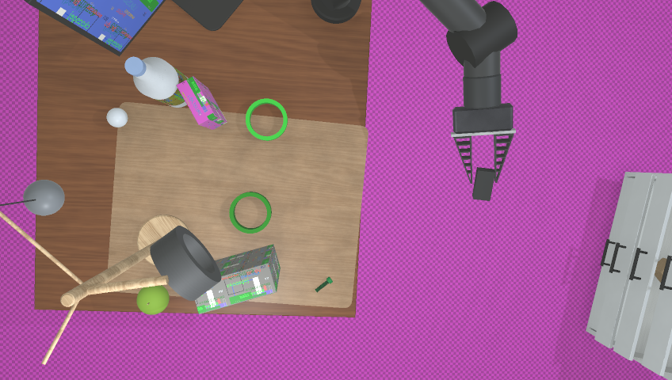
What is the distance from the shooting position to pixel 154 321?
185.6cm

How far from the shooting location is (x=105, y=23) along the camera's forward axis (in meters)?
0.856

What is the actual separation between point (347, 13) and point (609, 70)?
4.336 feet

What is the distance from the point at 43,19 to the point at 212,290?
2.356 ft

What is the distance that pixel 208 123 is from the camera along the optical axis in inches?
40.05

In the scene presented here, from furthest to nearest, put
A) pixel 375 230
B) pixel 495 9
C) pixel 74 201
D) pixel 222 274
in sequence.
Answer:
pixel 375 230
pixel 74 201
pixel 222 274
pixel 495 9

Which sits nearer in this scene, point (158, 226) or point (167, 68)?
point (167, 68)

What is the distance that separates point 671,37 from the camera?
1.944 m

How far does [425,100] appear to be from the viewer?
1884 mm

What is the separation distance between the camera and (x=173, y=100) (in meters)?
1.033

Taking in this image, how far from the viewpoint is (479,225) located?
193.0 cm

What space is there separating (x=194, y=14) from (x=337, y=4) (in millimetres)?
336

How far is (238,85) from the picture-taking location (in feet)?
3.741

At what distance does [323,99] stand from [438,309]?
44.06 inches

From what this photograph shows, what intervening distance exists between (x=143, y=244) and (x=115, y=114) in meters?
0.295

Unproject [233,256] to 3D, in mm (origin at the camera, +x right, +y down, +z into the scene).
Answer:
(-234, 153, 1138)

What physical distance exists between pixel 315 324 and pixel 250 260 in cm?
95.5

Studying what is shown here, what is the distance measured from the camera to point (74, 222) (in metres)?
1.131

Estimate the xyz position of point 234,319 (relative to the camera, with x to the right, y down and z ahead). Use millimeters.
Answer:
(-384, 488, 1879)

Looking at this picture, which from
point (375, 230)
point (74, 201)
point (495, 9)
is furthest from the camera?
point (375, 230)

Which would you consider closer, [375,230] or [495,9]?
[495,9]

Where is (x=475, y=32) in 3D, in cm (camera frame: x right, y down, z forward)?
(24.8, -27.9, 88.5)
